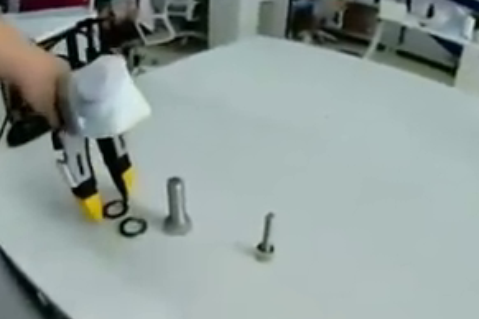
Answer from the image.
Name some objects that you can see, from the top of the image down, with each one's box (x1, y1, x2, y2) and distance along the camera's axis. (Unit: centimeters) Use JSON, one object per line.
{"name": "small metal bolt", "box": [163, 178, 193, 235], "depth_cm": 39.6}
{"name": "black rubber ring", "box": [102, 199, 128, 220], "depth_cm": 43.4}

